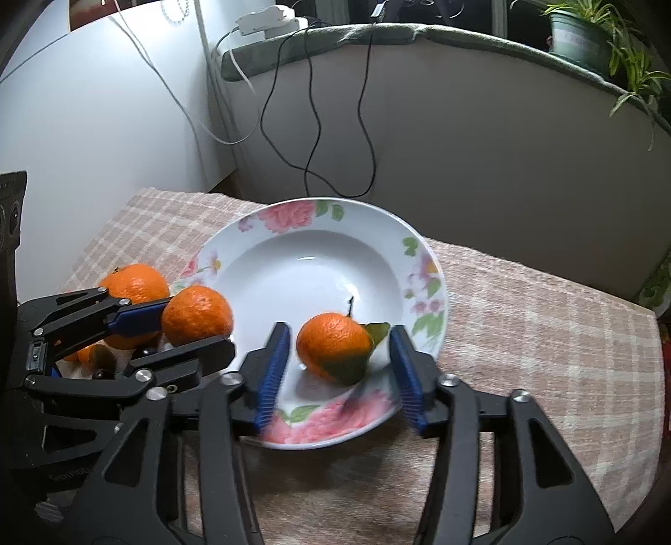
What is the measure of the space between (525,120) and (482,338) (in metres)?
0.374

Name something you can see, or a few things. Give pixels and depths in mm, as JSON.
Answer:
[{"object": "green leaf", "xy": [378, 333], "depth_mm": 128}, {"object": "leafless mandarin", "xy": [197, 317], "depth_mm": 110}]

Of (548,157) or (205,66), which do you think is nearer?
(548,157)

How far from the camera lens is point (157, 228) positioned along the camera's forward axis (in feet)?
0.899

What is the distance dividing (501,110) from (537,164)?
0.383ft

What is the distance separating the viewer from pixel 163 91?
1.162 feet

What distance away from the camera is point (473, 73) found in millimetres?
274

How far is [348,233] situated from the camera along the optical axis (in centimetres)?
19.6

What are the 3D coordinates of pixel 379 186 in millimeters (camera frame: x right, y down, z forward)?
(88, -161, 515)

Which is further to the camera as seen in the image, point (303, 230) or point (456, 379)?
point (303, 230)

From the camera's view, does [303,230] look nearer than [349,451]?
No

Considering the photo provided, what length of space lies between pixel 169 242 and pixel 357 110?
1.209 ft

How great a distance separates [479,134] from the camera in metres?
0.346

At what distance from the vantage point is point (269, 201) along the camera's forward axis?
2.193 feet

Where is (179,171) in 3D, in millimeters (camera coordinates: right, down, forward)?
(-355, -210, 478)

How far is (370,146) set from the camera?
0.453 meters

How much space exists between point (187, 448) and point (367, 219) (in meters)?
0.208

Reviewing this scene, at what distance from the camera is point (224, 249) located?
19.0 centimetres
